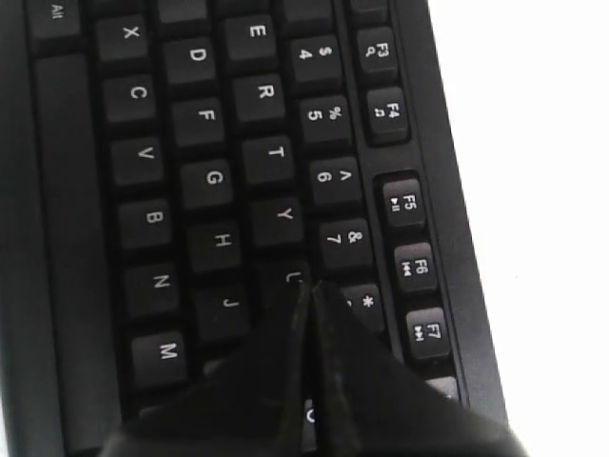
The picture puts point column 475, row 239 at a depth of 15.8 centimetres.
The picture puts point column 166, row 178 at a depth of 13.6 centimetres.
The picture puts point column 601, row 53 at a depth of 16.7 centimetres.
The picture puts point column 509, row 131 at a depth of 16.2 centimetres.
